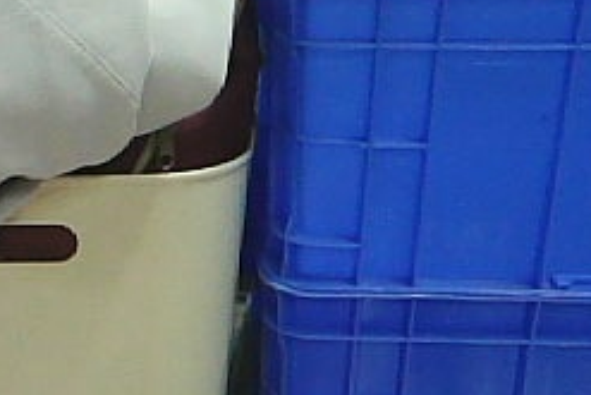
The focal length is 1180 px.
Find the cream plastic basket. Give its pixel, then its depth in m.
(58, 362), 0.626 m
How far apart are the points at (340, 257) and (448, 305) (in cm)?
6.3
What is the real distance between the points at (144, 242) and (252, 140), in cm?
8.3
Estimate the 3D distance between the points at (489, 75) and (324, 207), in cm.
10.3
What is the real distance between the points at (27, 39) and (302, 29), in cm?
15.5
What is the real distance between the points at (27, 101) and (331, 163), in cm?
18.1
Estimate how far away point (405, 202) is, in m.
0.597
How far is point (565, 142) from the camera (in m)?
0.582
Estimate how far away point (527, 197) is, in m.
0.594
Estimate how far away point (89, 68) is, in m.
0.483
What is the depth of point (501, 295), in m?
0.611
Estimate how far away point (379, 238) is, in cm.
60.8
